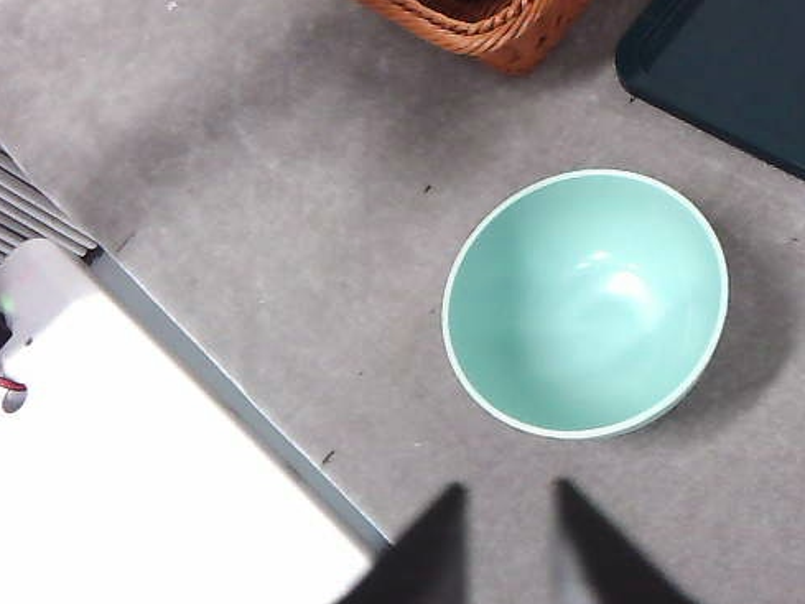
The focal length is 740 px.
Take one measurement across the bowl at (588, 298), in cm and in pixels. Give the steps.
True span ≈ 12.0 cm
Opposite edges: (443, 304), (728, 304)
Span in pixels = 728 - 443 = 285 px
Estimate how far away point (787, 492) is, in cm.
30.5
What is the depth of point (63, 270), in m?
0.490
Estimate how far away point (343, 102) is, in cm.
46.8
